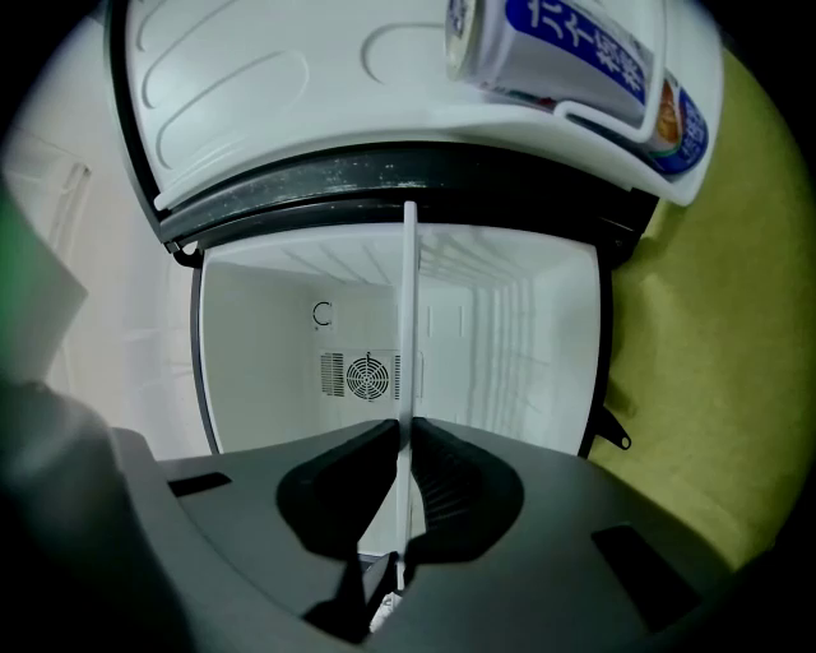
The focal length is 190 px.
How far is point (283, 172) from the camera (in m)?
0.083
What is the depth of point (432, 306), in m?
0.341
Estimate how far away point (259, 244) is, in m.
0.149
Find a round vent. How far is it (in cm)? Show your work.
Position in the image: (366, 375)
Edges: (347, 378), (388, 378)
Size in pixels = 388 − 347 = 41 px
Real size ≈ 7.9 cm
Distance from the camera = focal length × real size ÷ size in pixels = 190 × 7.9 ÷ 41 = 36.6 cm
